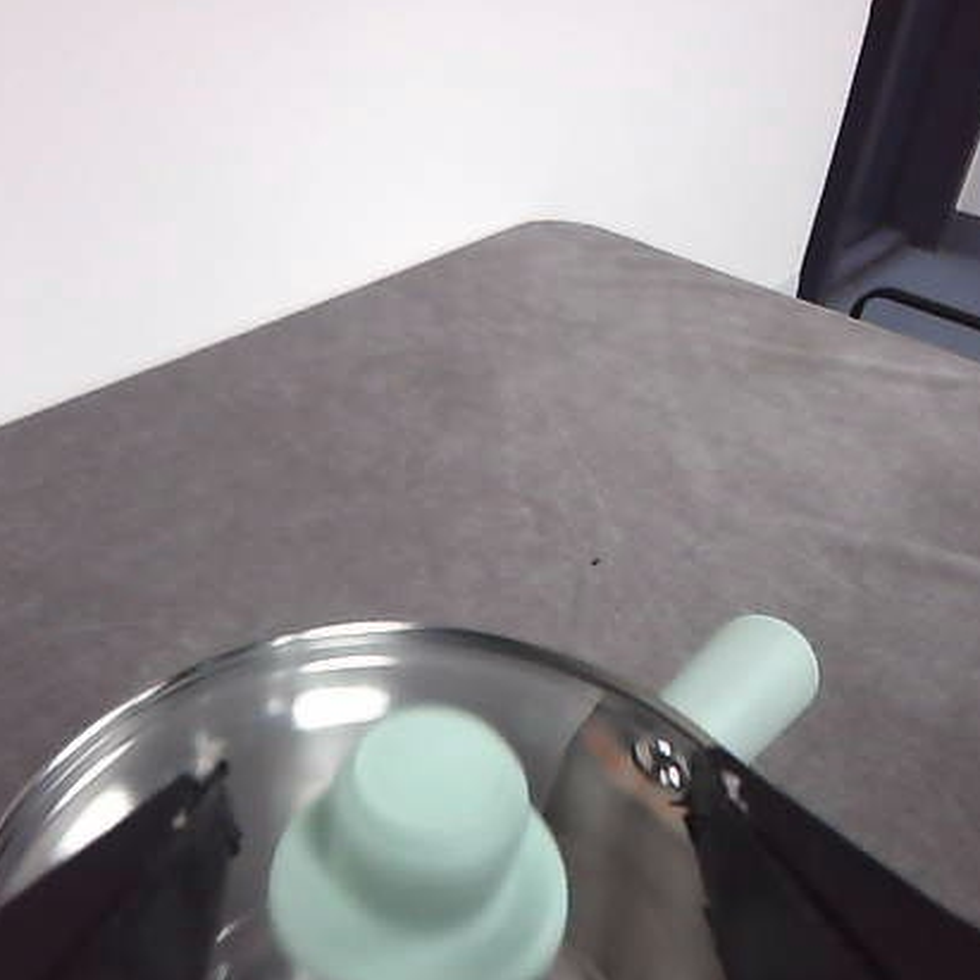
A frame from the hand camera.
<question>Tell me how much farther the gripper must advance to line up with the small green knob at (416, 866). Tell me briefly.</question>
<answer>About 2.9 cm.</answer>
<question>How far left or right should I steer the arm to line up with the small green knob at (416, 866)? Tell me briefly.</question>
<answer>Something like 0.8 cm left.</answer>
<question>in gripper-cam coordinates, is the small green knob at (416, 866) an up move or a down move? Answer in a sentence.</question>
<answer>Go down.</answer>
